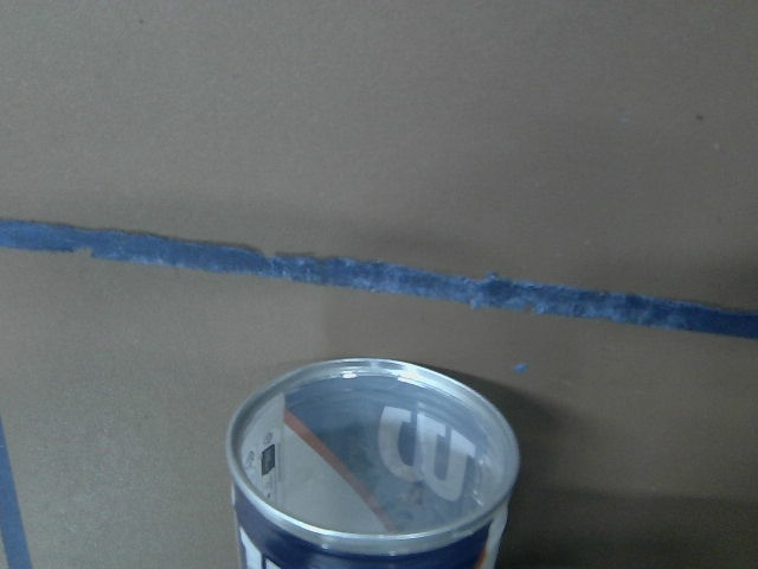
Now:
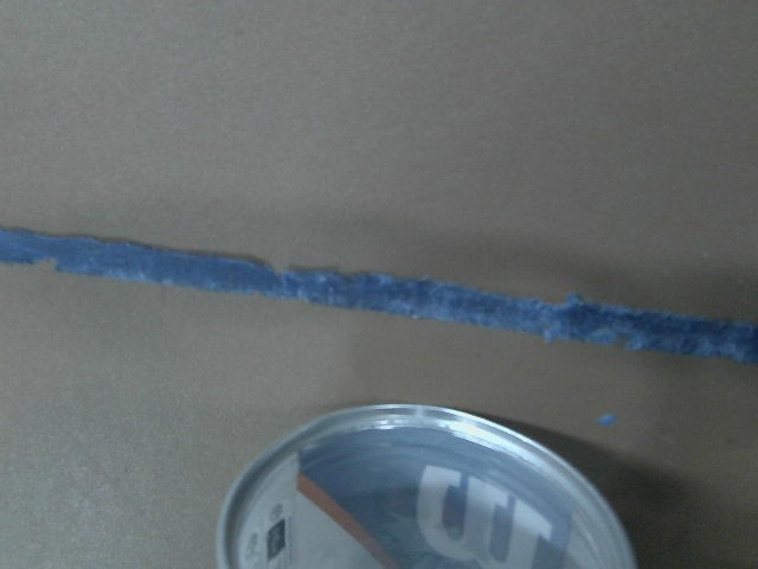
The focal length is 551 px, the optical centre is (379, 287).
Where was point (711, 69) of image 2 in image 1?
[583, 106]
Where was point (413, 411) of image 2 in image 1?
[372, 363]
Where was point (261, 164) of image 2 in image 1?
[253, 174]
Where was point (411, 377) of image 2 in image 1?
[371, 337]
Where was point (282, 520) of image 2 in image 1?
[272, 445]
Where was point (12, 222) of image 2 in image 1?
[56, 219]
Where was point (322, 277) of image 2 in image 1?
[301, 261]
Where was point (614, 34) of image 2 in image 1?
[513, 81]
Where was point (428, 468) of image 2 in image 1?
[386, 409]
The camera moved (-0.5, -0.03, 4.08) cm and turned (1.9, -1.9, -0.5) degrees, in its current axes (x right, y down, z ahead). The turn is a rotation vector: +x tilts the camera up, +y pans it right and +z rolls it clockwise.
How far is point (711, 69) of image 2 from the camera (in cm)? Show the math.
Same point in image 1: (583, 106)
Lens distortion: small
With the camera's turn undone = (583, 106) rotated by (-1.9, 1.9, 0.5) degrees = (603, 126)
Shift in x = 603 - 711 = -108 px
Pixels from centre = 603 - 379 = 224 px
Depth = (focal length × move right - pixels from centre × move ahead) / shift = (551 × (-0.5) - 224 × 4.08) / (-108) = (-275.5 - 913.92) / (-108) = -1189.42 / (-108) = 11.0 cm
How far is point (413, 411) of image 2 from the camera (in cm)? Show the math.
Same point in image 1: (372, 363)
Lens distortion: small
With the camera's turn undone = (372, 363) rotated by (-1.9, 1.9, 0.5) degrees = (390, 382)
Shift in y = 382 - 411 = -29 px
Pixels from centre = 382 - 287 = 95 px
Depth = (focal length × move down - pixels from centre × move ahead) / shift = (551 × (-0.03) - 95 × 4.08) / (-29) = (-16.53 - 387.6) / (-29) = -404.13 / (-29) = 13.9 cm
